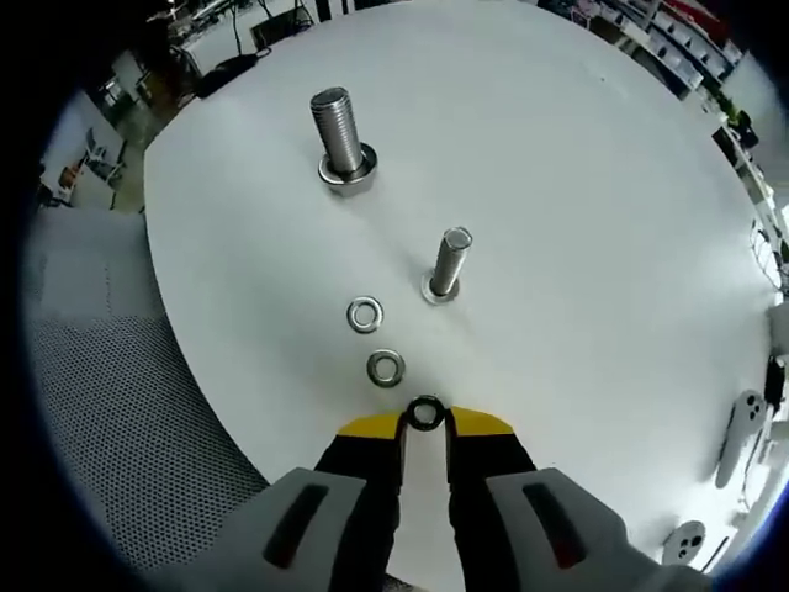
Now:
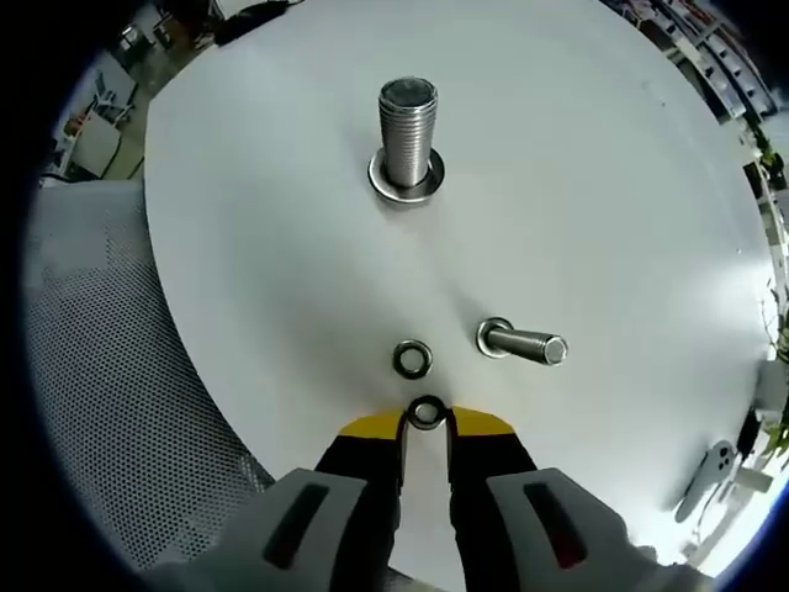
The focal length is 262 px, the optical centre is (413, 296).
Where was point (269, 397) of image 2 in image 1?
[244, 374]
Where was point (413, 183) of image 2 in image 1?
[352, 169]
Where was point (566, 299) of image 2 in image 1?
[514, 247]
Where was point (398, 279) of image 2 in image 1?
[349, 249]
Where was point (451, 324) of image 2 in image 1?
[400, 281]
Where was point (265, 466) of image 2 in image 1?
[242, 452]
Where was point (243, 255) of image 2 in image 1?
[226, 254]
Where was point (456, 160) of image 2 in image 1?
[393, 154]
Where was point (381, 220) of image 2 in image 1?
[333, 207]
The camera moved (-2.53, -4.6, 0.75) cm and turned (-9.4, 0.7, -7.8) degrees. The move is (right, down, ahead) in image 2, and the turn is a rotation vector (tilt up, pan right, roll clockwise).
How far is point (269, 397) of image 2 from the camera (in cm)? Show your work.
Same point in image 1: (244, 374)
Lens distortion: too large to triangulate
Depth by eye ~ 12.3 cm
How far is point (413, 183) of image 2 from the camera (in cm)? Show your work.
Same point in image 1: (352, 169)
Lens distortion: too large to triangulate
Depth by eye ~ 11.5 cm
